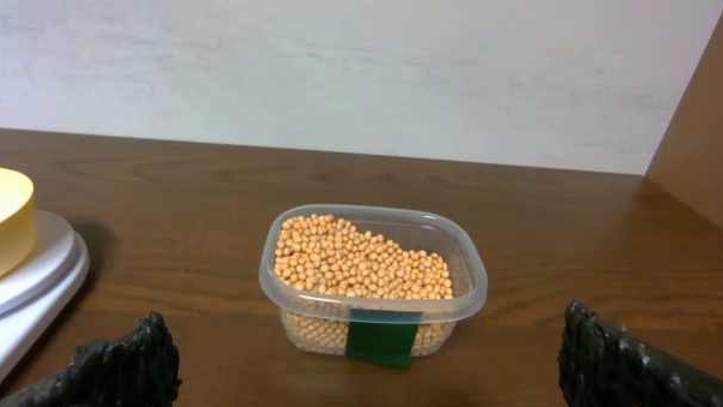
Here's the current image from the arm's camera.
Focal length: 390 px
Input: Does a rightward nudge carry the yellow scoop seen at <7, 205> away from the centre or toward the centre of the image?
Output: toward the centre
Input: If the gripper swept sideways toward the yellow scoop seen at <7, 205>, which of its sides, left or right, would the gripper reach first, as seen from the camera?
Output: right
